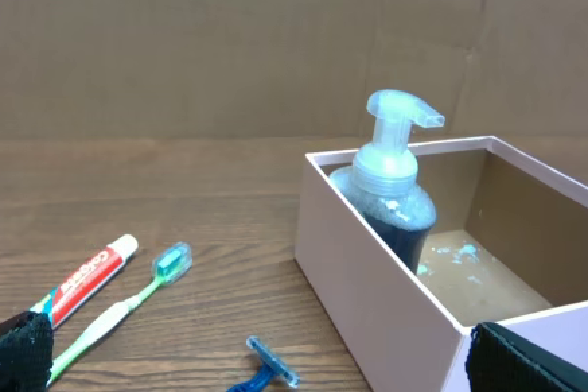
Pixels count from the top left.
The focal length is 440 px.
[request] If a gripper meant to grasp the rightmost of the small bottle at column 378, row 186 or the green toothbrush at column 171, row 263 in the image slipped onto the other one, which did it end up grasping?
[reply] the green toothbrush
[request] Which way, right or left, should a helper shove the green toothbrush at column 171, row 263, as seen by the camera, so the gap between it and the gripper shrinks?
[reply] right
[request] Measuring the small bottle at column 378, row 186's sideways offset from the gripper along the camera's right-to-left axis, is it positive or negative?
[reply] negative
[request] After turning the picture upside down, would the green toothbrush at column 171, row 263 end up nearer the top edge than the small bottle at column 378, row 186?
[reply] yes
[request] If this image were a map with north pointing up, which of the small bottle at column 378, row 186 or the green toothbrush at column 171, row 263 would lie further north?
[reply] the small bottle
